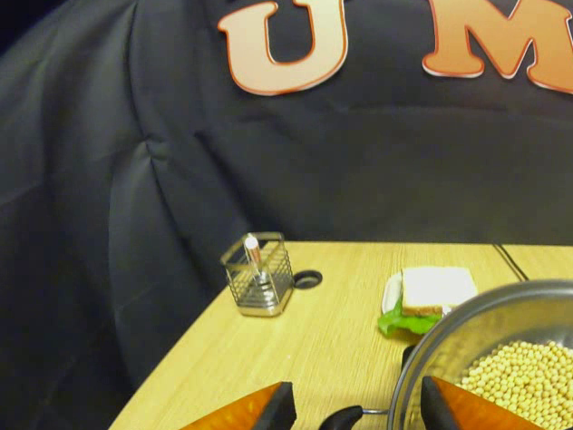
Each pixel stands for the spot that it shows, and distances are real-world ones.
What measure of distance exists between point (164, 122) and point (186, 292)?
49.4cm

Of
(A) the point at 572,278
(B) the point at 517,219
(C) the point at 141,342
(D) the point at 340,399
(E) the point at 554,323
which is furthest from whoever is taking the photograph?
(C) the point at 141,342

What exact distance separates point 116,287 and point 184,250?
227 millimetres

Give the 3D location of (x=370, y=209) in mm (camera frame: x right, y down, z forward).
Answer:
(168, -16, 569)

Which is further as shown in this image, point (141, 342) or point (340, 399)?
point (141, 342)

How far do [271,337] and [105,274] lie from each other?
1.427 ft

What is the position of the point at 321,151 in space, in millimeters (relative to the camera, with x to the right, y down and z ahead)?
(64, -141, 556)

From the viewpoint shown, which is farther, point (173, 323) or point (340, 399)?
point (173, 323)

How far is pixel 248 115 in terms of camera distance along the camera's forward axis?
0.577 m

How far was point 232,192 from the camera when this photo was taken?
69.1 centimetres

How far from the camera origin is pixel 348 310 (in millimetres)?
365

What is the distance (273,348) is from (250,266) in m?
0.122

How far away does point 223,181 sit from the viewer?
68.3 cm

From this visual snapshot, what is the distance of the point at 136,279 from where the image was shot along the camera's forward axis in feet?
1.994

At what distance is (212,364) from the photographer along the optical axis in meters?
0.311

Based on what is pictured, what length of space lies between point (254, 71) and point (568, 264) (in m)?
0.730

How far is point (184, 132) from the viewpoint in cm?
64.6

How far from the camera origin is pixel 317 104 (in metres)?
0.514

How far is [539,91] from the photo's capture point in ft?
1.058

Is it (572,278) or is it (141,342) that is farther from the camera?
(141,342)

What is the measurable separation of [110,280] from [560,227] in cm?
96.6

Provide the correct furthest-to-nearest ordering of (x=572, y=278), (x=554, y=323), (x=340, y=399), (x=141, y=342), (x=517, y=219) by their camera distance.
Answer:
(x=141, y=342) → (x=517, y=219) → (x=572, y=278) → (x=340, y=399) → (x=554, y=323)

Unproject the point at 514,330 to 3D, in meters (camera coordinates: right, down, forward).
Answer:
(0.186, 0.105, 0.166)
